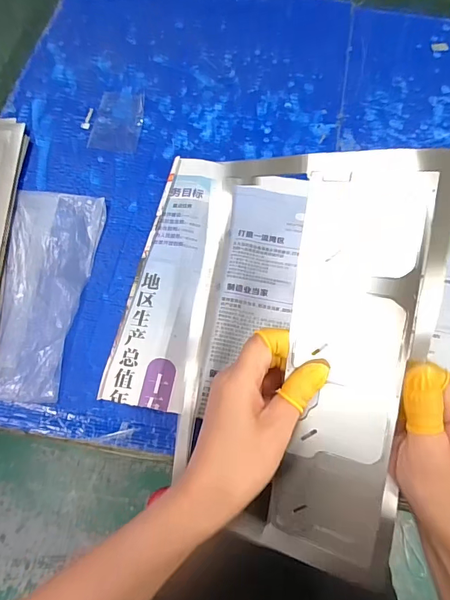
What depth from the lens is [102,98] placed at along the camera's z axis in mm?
466

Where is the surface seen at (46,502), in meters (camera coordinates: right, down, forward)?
(-0.476, 0.540, 1.006)

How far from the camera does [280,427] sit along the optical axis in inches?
9.55

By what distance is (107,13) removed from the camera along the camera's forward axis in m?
0.518

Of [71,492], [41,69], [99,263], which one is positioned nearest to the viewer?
[99,263]

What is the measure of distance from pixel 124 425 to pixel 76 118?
363mm

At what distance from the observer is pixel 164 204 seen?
411mm

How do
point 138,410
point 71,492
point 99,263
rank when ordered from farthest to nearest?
point 71,492, point 99,263, point 138,410

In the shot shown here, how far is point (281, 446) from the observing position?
243 mm

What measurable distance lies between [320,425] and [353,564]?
0.104 metres

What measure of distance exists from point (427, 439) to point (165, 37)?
55.1 cm

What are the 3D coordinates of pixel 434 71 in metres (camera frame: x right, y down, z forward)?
(0.273, -0.297, 0.491)

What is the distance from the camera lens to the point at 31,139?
43.8 cm

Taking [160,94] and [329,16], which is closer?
[160,94]

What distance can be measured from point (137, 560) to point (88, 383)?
155 mm

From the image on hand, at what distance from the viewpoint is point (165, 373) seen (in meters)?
0.343

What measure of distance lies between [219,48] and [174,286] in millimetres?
346

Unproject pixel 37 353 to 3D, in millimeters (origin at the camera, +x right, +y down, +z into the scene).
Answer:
(-172, 50, 347)

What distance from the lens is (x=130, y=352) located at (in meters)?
0.353

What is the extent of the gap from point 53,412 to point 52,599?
136mm

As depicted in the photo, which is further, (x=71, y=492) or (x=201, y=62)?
(x=71, y=492)

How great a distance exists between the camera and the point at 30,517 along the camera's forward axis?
3.257 feet

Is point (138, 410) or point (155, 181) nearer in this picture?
point (138, 410)
